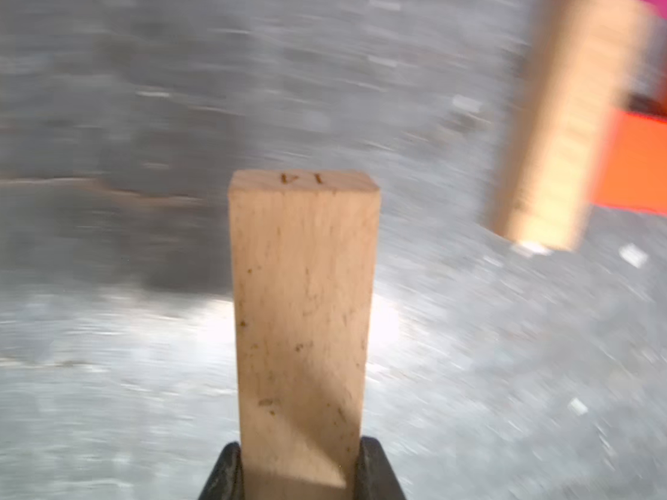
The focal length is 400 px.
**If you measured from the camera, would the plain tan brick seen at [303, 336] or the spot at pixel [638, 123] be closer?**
the plain tan brick seen at [303, 336]

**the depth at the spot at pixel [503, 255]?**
0.162 m

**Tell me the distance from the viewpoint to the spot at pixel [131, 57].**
0.104 m

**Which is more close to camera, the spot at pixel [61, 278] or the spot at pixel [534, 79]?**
the spot at pixel [61, 278]

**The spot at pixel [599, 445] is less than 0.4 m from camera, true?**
yes

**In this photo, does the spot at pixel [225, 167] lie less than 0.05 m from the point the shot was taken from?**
no

